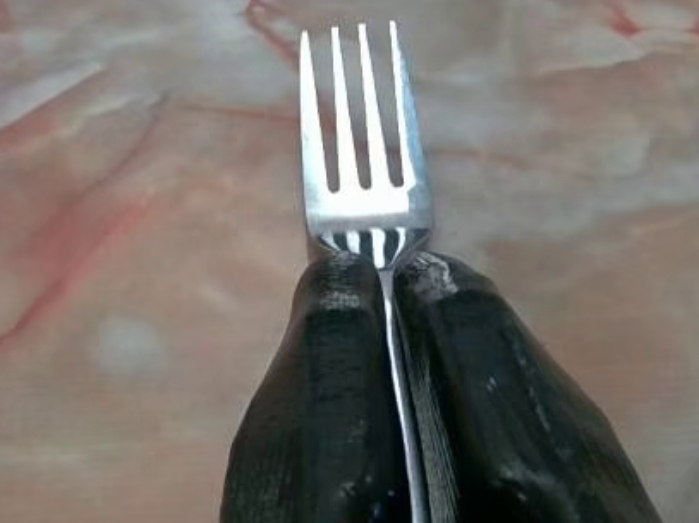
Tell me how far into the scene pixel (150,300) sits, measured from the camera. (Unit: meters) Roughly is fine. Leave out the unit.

0.13

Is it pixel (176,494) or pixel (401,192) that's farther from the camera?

pixel (401,192)

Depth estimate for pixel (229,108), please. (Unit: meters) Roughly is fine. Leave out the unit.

0.17

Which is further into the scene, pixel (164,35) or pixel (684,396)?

pixel (164,35)

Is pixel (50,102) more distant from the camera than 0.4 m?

No.

